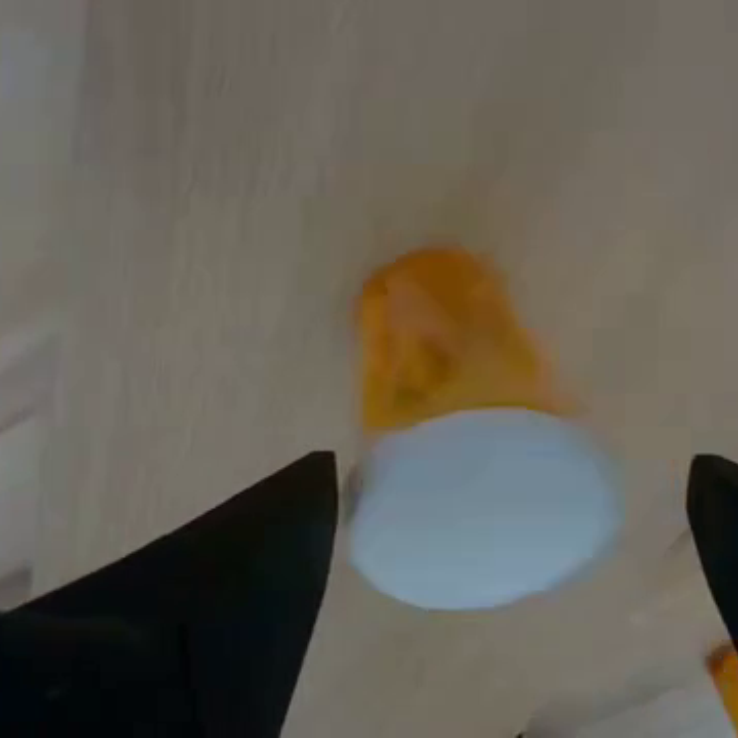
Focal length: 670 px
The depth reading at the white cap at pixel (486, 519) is 10.6 centimetres.
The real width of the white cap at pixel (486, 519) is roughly 4.2 centimetres.
